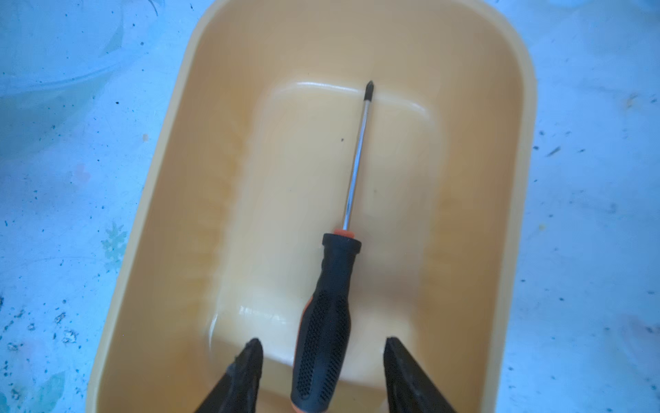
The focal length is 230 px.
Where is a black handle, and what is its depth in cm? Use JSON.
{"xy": [324, 333], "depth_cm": 13.1}
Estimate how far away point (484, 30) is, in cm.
10.3
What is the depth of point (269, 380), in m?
0.158
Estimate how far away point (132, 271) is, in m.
0.107
